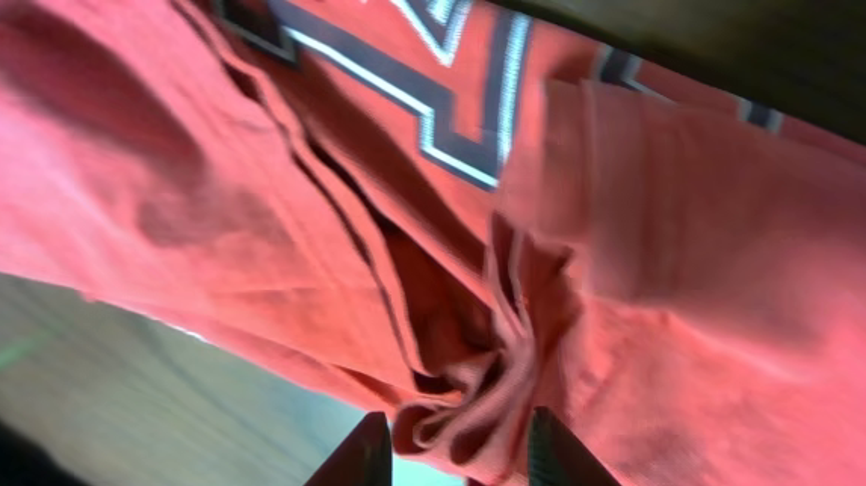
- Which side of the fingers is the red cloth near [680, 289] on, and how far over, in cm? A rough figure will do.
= right: 6
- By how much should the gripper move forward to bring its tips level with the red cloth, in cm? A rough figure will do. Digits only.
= 4
